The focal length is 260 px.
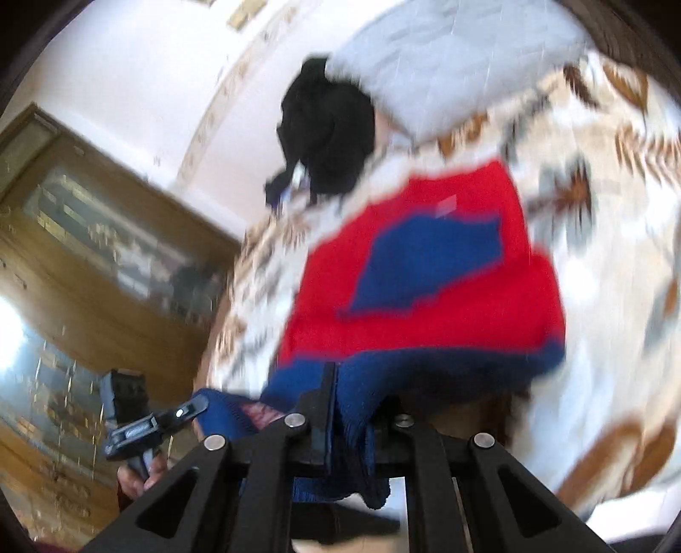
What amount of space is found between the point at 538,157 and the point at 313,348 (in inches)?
16.59

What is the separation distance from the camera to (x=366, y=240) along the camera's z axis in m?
0.406

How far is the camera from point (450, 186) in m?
0.332

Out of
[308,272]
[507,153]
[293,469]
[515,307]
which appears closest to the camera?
[293,469]

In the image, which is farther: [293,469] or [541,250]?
[541,250]

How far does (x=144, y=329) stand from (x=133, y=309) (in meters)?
0.112

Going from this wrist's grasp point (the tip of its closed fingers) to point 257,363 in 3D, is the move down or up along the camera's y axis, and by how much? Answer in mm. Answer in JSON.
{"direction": "down", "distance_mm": 90}

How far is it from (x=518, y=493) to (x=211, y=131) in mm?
1360

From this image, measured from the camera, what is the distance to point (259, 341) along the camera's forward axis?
536mm

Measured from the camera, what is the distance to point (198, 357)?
1110mm

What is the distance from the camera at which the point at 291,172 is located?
91.6cm

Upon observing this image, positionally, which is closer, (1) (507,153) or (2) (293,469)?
(2) (293,469)

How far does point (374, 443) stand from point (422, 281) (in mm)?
222

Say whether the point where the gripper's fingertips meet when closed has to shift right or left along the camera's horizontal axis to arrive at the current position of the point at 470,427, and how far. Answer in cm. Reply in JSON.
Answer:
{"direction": "right", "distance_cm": 10.0}

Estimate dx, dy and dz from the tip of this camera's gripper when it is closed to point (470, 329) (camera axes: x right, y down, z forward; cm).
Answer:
(11.3, -1.0, 9.0)

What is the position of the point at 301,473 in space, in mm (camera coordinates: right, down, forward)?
(-13, 53, 67)

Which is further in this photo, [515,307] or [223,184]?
[223,184]

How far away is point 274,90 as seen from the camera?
0.733m

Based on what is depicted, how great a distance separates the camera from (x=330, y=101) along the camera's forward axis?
0.570 metres

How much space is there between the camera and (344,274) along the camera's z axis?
0.402 m

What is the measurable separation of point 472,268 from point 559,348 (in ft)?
0.388

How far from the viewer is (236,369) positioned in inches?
21.52

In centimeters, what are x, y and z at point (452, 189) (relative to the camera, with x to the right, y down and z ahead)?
(15.2, -15.7, 32.6)

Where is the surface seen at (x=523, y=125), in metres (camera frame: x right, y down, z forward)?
(0.275, -0.271, 0.264)

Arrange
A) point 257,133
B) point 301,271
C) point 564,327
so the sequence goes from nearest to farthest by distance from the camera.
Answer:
point 564,327 → point 301,271 → point 257,133

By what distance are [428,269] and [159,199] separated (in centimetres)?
147.5

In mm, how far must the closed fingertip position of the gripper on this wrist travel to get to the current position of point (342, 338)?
209
